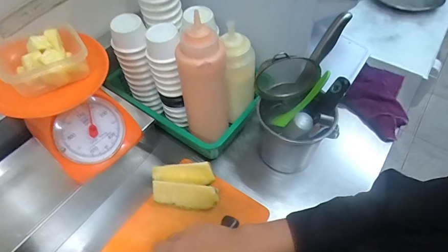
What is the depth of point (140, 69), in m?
0.54
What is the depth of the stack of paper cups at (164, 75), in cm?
56.9
